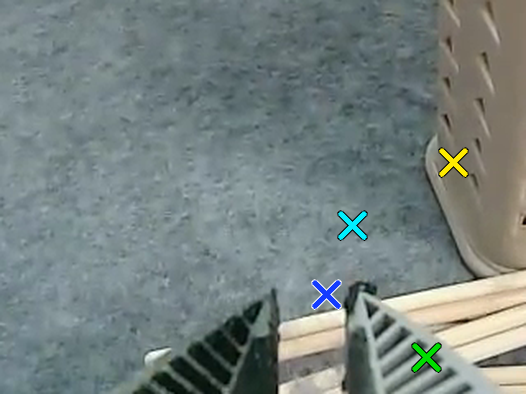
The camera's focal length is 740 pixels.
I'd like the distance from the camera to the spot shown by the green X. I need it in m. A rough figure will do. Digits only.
0.11
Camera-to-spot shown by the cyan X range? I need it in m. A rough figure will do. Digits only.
0.25
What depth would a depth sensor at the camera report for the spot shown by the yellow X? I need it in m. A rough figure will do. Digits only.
0.24
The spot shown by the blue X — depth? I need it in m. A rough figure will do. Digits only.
0.24
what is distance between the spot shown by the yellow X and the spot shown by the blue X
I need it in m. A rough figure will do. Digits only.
0.06
